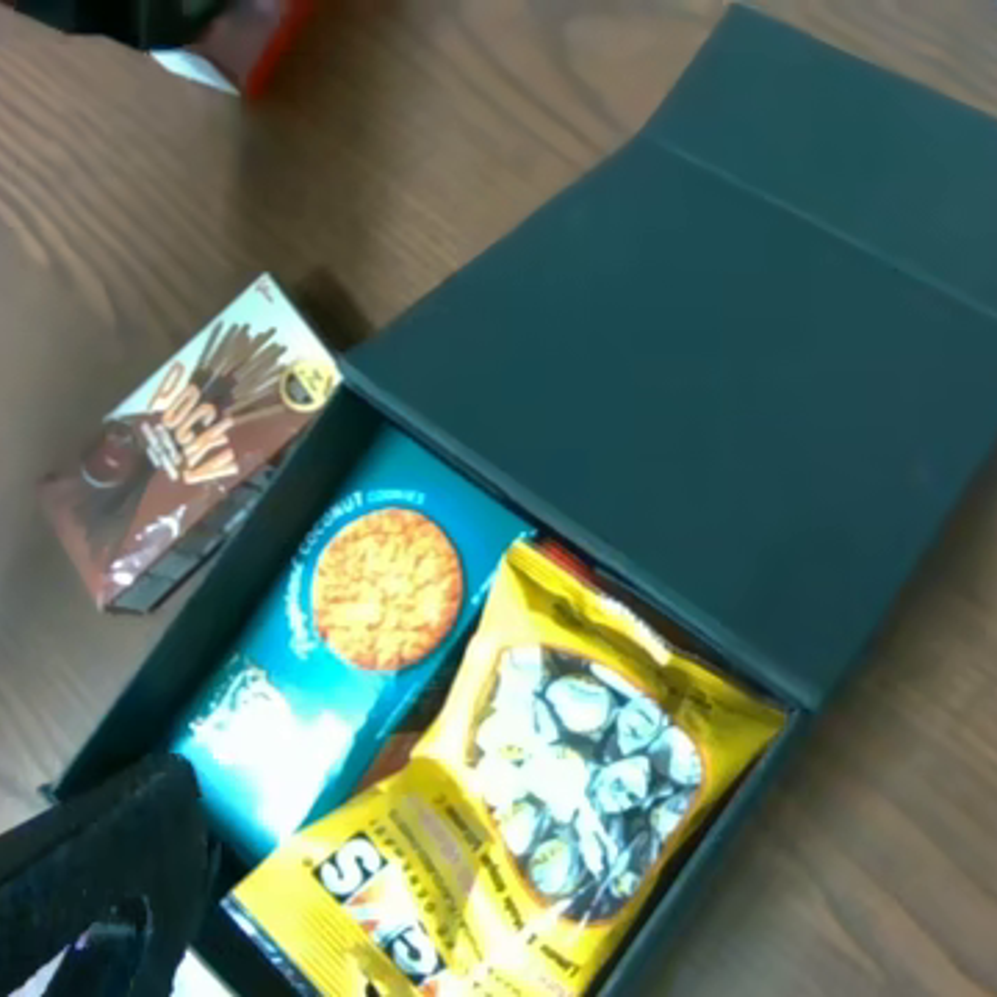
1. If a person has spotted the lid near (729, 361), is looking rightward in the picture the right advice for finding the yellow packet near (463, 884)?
no
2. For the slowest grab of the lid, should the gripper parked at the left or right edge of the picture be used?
left
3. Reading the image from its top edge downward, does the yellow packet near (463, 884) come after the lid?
yes
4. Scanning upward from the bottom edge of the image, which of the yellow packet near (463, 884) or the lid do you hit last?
the lid
